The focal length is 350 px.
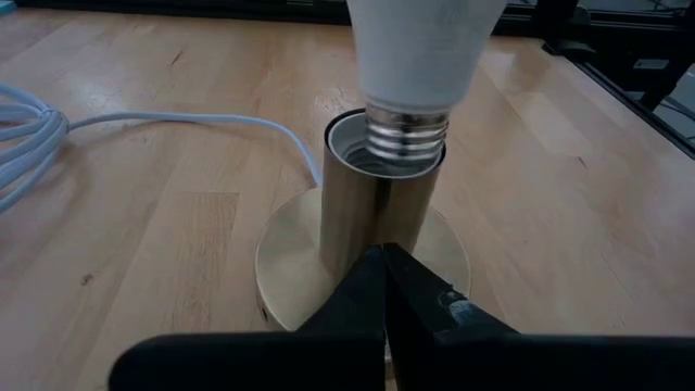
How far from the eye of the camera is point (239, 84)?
0.300 metres

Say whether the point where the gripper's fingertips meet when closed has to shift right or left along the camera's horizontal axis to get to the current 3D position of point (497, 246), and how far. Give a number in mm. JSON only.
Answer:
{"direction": "right", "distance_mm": 71}

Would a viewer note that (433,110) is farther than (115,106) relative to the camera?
No

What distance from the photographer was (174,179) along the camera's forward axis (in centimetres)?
21.0

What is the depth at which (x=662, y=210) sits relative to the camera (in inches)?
8.82

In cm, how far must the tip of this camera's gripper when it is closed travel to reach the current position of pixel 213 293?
9.0

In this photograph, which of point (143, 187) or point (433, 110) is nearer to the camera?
point (433, 110)

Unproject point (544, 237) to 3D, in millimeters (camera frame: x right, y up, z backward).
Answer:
(111, -22, -200)

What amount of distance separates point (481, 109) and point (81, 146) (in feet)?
0.983

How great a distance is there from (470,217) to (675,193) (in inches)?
6.12

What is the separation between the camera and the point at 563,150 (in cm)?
26.5

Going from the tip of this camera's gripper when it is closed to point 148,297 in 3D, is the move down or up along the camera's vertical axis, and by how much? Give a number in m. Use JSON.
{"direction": "down", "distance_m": 0.025}

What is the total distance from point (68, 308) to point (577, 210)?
0.897 feet

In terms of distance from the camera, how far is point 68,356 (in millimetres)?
134

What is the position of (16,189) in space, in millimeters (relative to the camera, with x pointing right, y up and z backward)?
(-179, 5, -187)

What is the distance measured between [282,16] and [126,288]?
361mm

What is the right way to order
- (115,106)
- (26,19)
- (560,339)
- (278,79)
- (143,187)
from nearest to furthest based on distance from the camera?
(560,339) < (143,187) < (115,106) < (278,79) < (26,19)

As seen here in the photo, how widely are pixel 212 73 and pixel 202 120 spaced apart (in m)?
0.077

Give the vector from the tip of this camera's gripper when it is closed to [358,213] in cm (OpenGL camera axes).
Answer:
(-0.7, 1.4, -0.3)

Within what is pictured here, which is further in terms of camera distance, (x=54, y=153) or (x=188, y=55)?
(x=188, y=55)

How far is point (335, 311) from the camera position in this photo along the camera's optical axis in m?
0.065

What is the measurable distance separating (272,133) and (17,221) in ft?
0.485

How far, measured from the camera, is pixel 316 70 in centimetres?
33.0

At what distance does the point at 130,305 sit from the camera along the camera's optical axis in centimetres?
15.1

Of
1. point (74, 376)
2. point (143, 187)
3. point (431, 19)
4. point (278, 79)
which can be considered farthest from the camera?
point (278, 79)

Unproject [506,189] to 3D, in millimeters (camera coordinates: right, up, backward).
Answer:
(102, 6, -227)

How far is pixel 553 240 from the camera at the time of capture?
0.650ft
